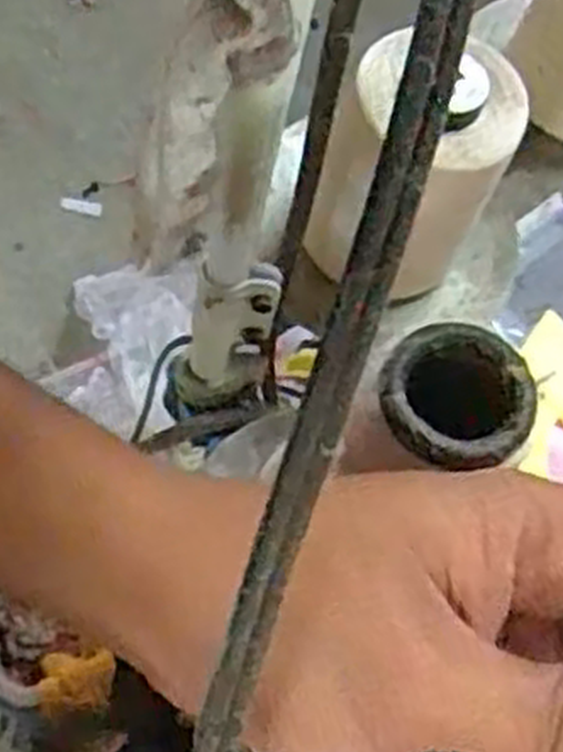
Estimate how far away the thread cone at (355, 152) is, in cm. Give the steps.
Opposite edges: (506, 57), (392, 304)
Physical size ≈ 10.7 cm
Size in the image = sqrt((506 - 392)^2 + (304 - 57)^2) = 272 px
Focal length ≈ 1060 px
Depth = focal length * physical size / size in the image = 1060 * 10.7 / 272 = 41.7 cm
